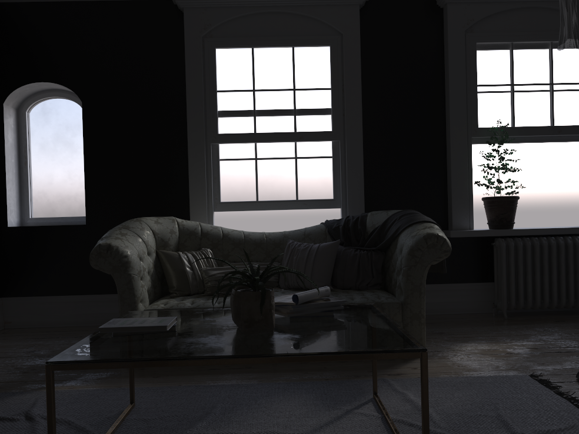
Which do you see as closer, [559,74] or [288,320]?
[288,320]

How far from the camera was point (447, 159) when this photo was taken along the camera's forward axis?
5655 mm

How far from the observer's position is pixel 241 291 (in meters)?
2.46

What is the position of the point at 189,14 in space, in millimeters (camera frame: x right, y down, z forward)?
(-1047, -2108, 5490)

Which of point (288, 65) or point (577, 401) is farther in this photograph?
point (288, 65)

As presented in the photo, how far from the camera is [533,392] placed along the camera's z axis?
3.08m

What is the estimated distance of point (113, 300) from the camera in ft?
18.3

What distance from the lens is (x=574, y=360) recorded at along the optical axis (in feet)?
12.3

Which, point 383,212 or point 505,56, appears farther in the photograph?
point 505,56

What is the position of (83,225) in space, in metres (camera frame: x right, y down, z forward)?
(-2.20, 0.09, 5.59)

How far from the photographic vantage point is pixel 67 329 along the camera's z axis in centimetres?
538

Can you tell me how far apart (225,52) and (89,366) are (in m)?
4.27

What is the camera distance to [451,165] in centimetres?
555

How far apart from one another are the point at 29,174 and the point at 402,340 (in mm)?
5170

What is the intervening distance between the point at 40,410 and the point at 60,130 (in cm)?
378

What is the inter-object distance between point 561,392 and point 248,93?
157 inches

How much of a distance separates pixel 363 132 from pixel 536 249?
2.15 m

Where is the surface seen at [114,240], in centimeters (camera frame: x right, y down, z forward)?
(-137, 18, 408)

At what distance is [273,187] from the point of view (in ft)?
18.4

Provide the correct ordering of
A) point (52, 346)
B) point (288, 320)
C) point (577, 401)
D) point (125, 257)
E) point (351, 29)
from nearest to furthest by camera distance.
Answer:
point (288, 320)
point (577, 401)
point (125, 257)
point (52, 346)
point (351, 29)

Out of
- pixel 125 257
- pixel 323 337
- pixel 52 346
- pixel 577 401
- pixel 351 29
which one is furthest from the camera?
pixel 351 29

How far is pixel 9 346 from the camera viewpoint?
469 cm

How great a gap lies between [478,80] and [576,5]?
330 centimetres
